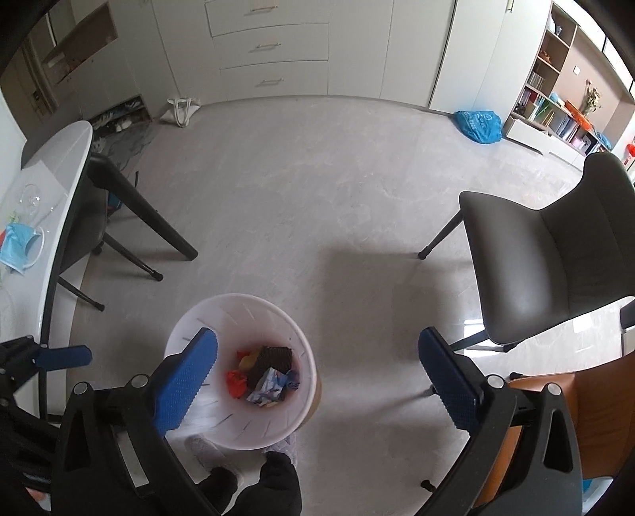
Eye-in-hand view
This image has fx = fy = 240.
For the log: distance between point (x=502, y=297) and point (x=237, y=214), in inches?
roughly 42.5 inches
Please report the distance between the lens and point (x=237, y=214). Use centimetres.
roughly 109.7 centimetres
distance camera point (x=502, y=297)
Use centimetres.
roughly 45.2 centimetres
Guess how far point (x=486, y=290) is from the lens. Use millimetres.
roughly 473 millimetres
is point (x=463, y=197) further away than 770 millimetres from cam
no
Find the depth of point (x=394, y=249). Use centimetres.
roughly 101.2 centimetres
